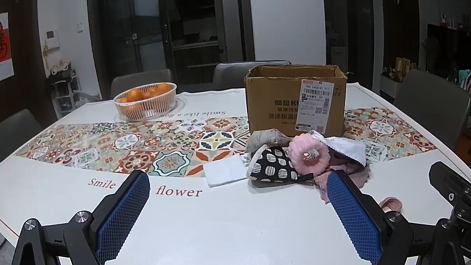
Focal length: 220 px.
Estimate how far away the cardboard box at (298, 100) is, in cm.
51.6
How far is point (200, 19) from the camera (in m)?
3.663
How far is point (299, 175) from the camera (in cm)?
36.7
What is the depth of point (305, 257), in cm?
22.5
